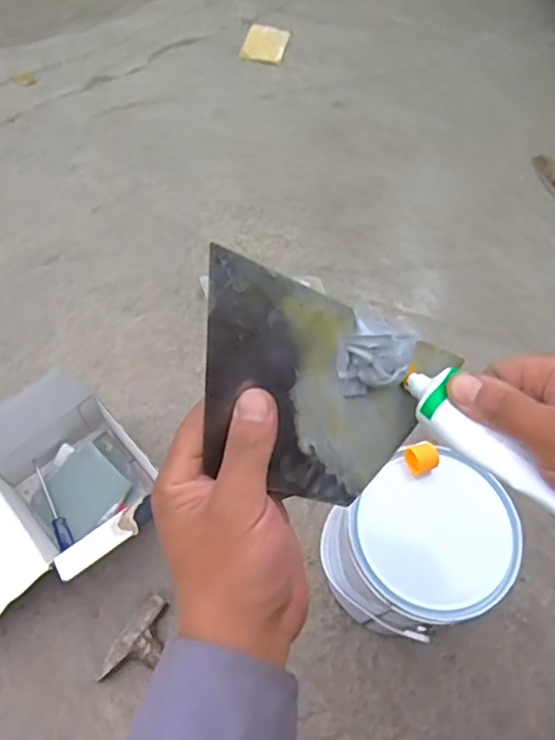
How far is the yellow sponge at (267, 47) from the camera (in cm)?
108.4
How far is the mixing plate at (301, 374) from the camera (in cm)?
31.9
